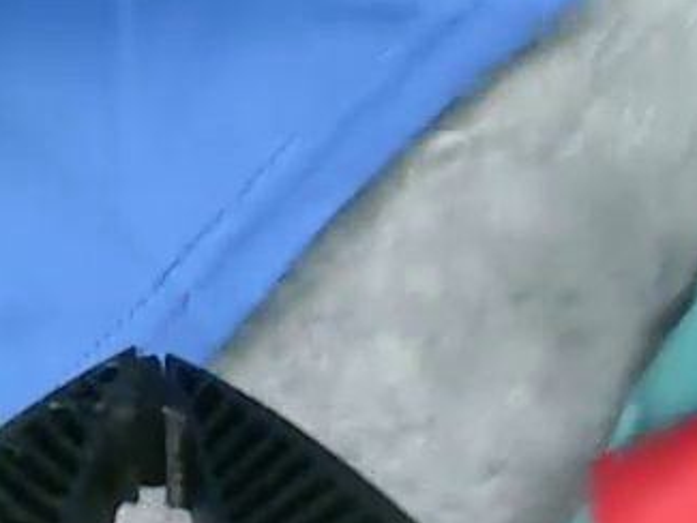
Question: Check: the spot at pixel (376, 406) nearer than 50 centimeters to camera? Answer yes or no.
Answer: Yes

Question: Along the viewing direction, how far away is the spot at pixel (61, 178)?
Answer: Roughly 19.4 centimeters

Question: What depth does the camera see the spot at pixel (595, 369) at?
Answer: Roughly 22.7 centimeters

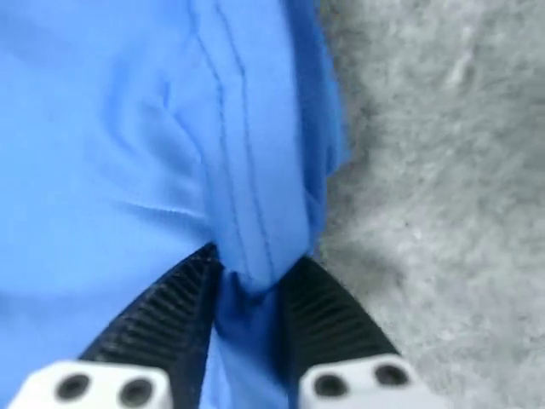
Question: Check: the spot at pixel (336, 134) nearer than 21 centimeters to camera? Answer yes or no.
Answer: Yes

Question: Along the viewing direction, how far away is the spot at pixel (351, 189)?
Answer: Roughly 11.3 centimeters

Question: What depth does the camera see the spot at pixel (496, 280) at?
Answer: Roughly 12.3 centimeters

